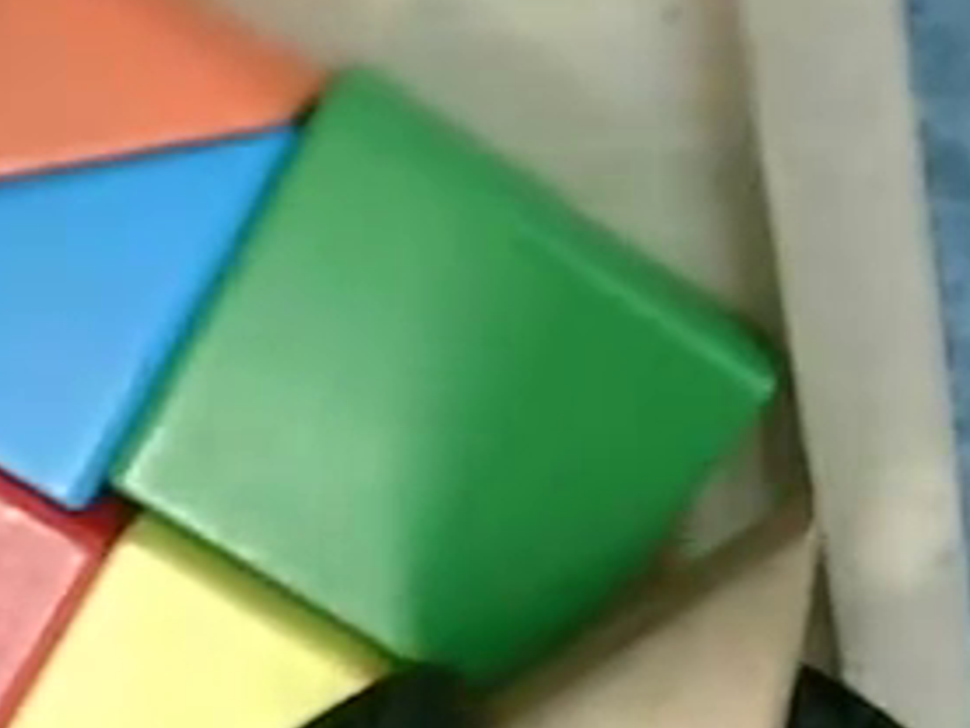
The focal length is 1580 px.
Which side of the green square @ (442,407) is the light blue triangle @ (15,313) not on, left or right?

right

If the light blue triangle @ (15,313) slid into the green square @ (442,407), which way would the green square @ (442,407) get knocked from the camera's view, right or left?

right

